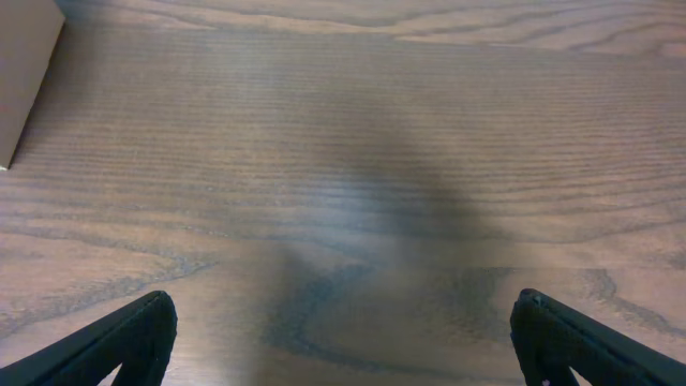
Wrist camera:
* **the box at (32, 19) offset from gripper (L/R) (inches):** left: 7.8
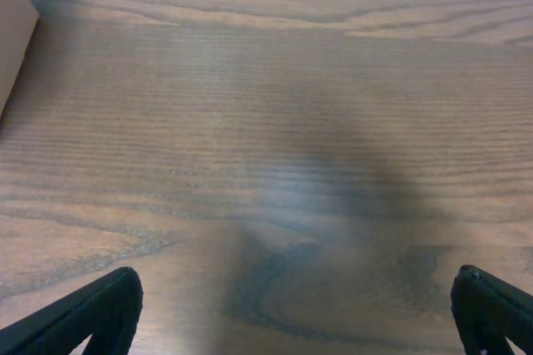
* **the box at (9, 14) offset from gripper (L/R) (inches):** left: 7.8
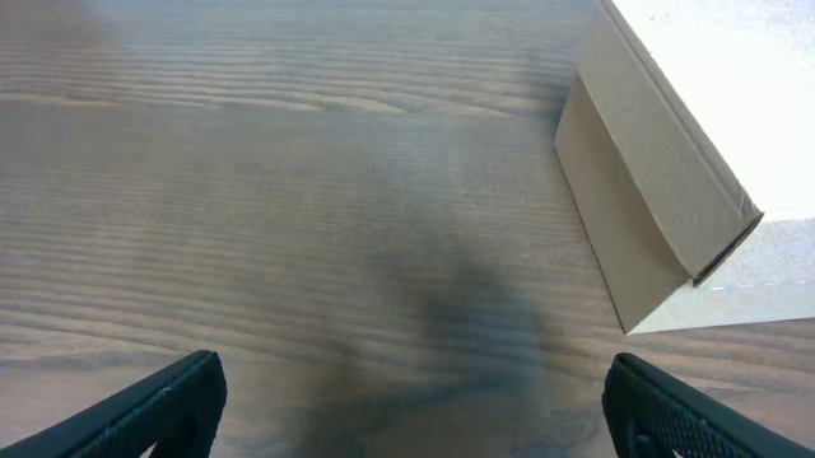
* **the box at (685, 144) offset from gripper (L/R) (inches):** right: 3.8
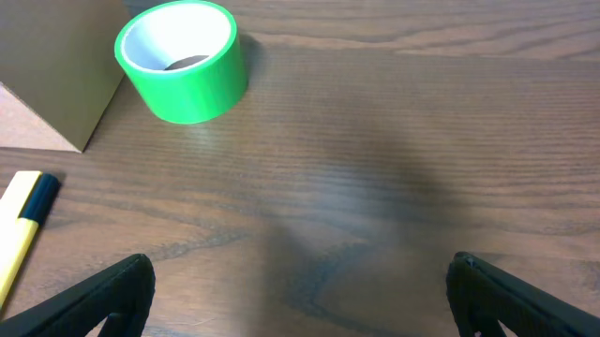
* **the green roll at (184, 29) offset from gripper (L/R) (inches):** left: 3.8
